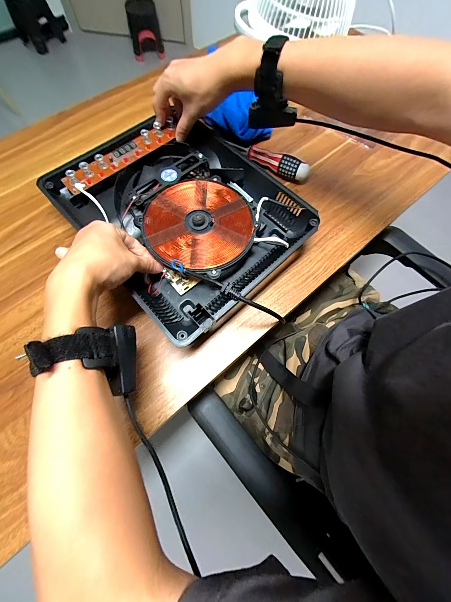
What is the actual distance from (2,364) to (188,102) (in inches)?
17.76

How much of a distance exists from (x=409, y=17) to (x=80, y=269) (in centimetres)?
103.3

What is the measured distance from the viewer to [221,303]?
35.1 cm

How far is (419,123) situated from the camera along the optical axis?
28.4 cm

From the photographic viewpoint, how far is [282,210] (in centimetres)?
40.1

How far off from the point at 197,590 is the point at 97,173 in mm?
482

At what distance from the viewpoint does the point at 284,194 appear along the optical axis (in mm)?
383

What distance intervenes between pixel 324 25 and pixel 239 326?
66.9cm

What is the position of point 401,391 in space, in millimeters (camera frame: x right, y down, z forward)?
(181, 93, 260)

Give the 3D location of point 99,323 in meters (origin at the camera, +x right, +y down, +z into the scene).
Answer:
(-0.182, 0.032, 0.365)

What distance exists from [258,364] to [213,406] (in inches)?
5.91

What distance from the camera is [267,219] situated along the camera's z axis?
1.337 ft

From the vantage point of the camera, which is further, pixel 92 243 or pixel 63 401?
pixel 92 243

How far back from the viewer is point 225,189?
0.383 m

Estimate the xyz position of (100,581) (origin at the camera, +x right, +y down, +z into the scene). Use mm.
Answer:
(-65, 147, 132)

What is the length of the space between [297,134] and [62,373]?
0.560 metres

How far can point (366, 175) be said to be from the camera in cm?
47.5

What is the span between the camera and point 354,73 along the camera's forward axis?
28.1 centimetres

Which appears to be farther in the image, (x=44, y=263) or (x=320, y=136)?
(x=320, y=136)

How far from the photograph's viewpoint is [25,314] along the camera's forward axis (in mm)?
363

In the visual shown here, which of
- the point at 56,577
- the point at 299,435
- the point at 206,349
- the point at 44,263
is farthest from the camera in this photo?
the point at 299,435

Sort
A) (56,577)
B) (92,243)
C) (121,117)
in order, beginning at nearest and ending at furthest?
(56,577)
(92,243)
(121,117)
